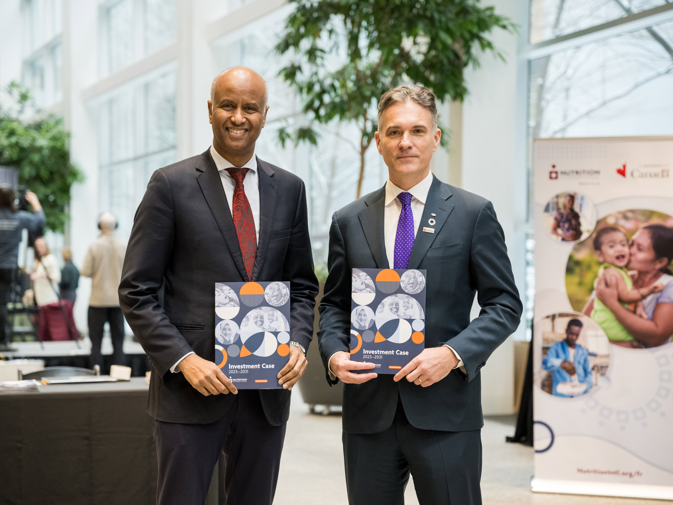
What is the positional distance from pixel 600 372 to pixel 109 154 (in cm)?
1169

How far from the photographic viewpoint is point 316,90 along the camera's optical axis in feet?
18.9

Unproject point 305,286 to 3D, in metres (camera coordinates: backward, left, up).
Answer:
(-2.01, 0.09, -0.10)

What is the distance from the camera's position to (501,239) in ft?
6.30

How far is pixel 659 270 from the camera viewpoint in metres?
4.02

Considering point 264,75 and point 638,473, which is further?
point 264,75

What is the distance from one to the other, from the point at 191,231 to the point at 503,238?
2.70ft

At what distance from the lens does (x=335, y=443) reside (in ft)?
17.3

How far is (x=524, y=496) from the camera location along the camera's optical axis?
13.2 ft

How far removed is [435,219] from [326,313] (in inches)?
15.3

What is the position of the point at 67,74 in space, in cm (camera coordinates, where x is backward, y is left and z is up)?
(-1385, 520, 343)

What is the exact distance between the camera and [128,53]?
13085 millimetres

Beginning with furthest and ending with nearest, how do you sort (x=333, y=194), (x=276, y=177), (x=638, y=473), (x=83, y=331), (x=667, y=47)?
(x=83, y=331) → (x=333, y=194) → (x=667, y=47) → (x=638, y=473) → (x=276, y=177)

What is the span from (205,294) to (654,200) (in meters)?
3.12

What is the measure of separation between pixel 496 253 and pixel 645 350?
259 cm

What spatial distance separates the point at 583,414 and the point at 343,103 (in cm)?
271

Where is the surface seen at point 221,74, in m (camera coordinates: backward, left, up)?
(-1.91, 0.31, 0.47)

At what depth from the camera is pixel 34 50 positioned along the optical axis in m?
16.6

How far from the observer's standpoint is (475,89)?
6.03 meters

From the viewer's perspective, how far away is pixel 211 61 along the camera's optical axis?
966 cm

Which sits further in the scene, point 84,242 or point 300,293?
point 84,242

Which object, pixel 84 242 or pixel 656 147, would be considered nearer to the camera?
pixel 656 147

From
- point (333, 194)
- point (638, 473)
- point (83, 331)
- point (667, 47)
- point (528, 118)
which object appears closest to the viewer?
point (638, 473)
